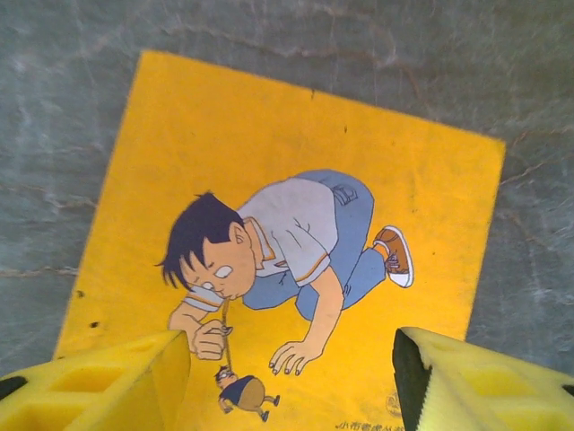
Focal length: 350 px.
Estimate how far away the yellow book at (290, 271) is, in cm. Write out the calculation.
True size ≈ 14.4 cm
Endpoints: (95, 218), (468, 320)
Size in the image = √((468 − 95)² + (320 − 218)²) = 387 px
Distance from the camera = focal length × true size / size in the image = 350 × 14.4 / 387 = 13.0 cm
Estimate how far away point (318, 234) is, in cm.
13.2
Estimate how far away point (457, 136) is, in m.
0.134
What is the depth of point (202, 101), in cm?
13.3
